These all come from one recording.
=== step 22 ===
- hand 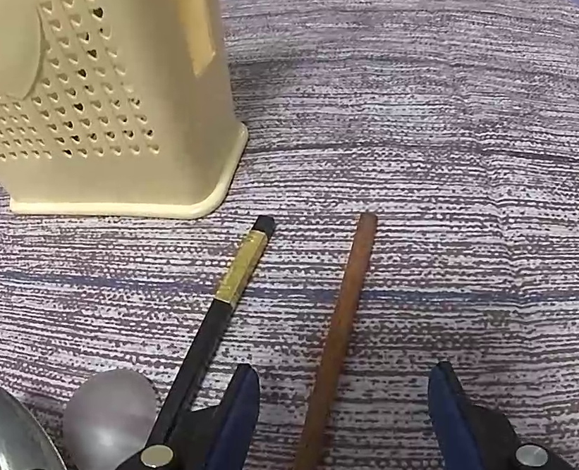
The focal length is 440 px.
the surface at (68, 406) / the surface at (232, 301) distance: 7.3 cm
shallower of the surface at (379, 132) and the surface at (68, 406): the surface at (68, 406)
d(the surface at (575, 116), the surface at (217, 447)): 23.0 cm
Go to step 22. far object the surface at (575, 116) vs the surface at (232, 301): the surface at (575, 116)
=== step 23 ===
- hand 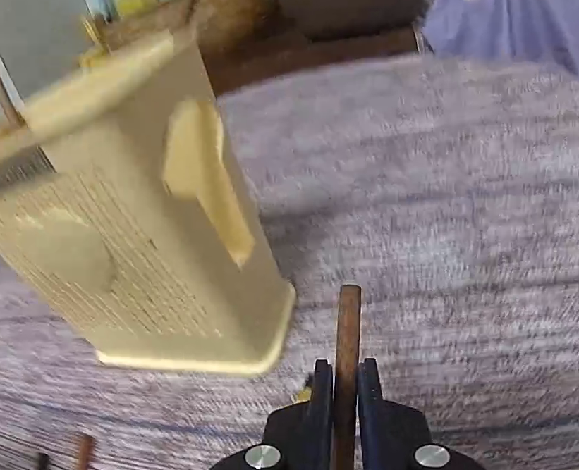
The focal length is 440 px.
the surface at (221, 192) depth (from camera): 18.2 cm
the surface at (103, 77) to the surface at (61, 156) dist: 7.5 cm
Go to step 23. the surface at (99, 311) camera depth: 21.1 cm
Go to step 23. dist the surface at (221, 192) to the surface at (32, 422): 21.2 cm
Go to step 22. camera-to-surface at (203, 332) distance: 14.1 cm
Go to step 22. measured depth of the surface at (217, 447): 8.1 cm
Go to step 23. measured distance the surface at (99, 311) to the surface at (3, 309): 23.5 cm
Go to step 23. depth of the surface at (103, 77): 18.8 cm
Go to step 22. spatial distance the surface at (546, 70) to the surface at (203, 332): 24.8 cm
